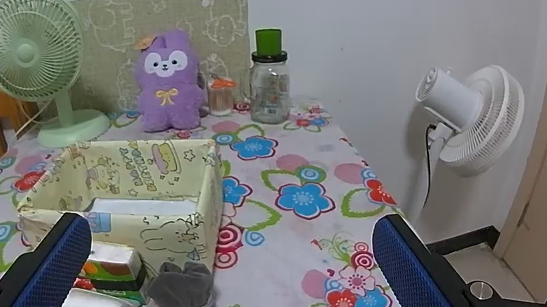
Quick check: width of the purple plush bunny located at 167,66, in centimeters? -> 12.2
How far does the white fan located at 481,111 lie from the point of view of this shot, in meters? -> 0.629
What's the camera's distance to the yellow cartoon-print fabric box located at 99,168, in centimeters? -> 42.9
